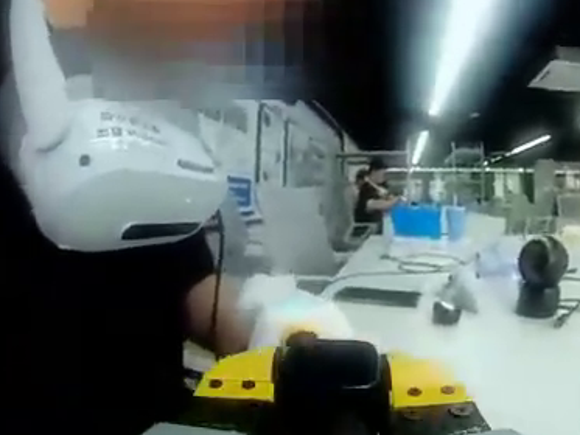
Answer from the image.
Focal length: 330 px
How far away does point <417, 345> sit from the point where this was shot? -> 403 millimeters.
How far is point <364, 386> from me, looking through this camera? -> 85 millimeters.
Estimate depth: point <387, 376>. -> 88 millimeters.
